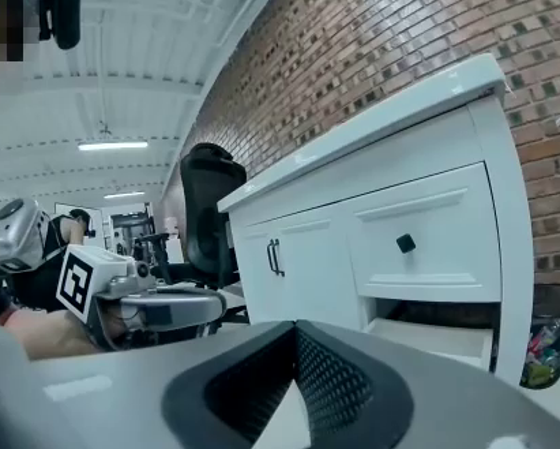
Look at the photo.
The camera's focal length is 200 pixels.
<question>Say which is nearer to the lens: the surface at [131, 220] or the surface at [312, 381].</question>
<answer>surface at [312, 381]</answer>
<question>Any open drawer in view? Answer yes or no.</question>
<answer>yes</answer>
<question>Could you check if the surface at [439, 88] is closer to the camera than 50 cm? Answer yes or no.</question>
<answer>yes</answer>
